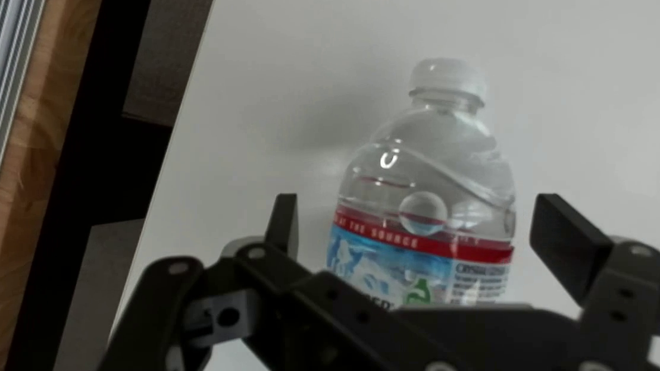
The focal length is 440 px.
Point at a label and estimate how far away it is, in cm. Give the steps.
Position in the image: (391, 261)
Edges: (328, 249), (504, 288)
Size in pixels = sqrt((504 - 328)**2 + (288 - 249)**2) = 180 px
Physical size ~ 6.0 cm
Distance from the camera = focal length * physical size / size in pixels = 440 * 6.0 / 180 = 14.7 cm
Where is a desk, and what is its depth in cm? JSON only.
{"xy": [618, 91], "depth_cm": 18.2}
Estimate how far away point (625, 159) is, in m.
0.18
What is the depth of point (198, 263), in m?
0.11
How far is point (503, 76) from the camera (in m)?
0.19
